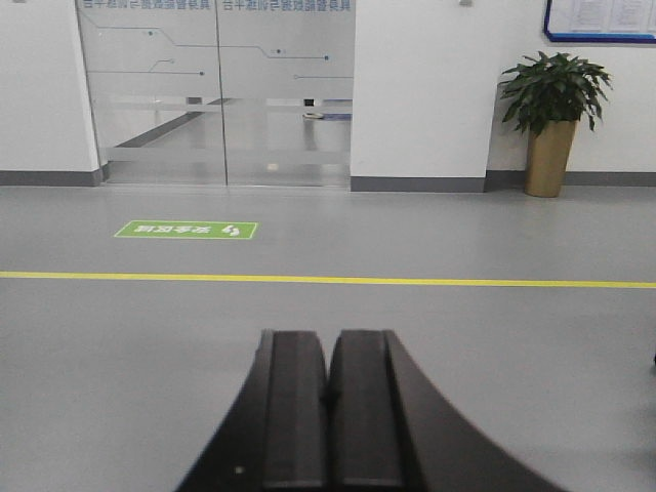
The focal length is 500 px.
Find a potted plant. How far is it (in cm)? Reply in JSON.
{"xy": [551, 91], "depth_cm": 326.0}
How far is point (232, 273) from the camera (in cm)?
235.1
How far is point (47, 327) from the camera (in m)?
1.899
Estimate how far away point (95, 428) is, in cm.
140.7
